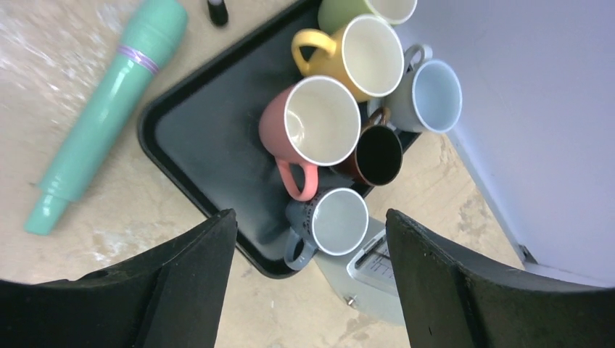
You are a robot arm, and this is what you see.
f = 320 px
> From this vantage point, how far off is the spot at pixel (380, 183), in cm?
approximately 35.0 cm
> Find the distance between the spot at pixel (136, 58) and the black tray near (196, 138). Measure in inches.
approximately 3.6 in
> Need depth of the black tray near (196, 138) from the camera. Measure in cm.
approximately 33.4 cm
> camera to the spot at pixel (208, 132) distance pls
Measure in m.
approximately 0.340 m
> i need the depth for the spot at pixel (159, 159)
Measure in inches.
approximately 11.8 in
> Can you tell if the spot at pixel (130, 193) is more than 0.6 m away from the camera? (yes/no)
no
